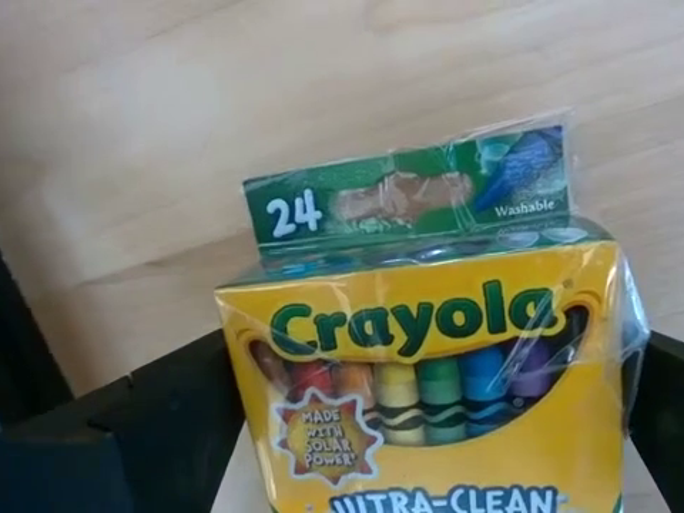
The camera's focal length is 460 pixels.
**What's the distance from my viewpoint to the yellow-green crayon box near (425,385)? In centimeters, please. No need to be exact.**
8 centimeters

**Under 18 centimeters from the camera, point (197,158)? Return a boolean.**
True

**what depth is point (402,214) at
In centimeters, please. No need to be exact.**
10 centimeters

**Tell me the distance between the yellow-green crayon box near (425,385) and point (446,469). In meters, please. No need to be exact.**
0.02 meters

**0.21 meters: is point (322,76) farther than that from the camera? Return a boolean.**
False

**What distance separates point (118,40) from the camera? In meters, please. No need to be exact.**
0.11 meters

